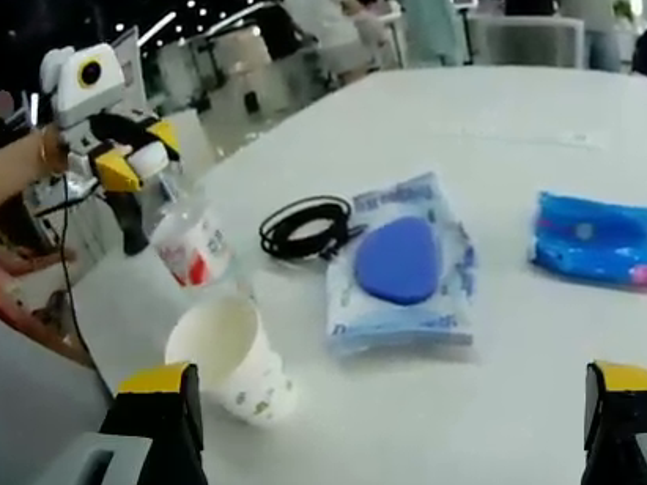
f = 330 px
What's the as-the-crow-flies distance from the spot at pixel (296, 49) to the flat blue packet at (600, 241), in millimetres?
About 3687 millimetres.
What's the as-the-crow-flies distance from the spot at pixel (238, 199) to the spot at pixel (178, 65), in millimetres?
About 5315 millimetres.
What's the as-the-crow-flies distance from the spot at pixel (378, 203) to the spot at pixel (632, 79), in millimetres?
About 876 millimetres.
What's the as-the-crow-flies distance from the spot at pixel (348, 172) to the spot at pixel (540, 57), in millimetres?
About 1082 millimetres.
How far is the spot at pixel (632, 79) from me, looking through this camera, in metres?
0.532 metres or so.
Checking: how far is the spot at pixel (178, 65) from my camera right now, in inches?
Around 176.6 inches.
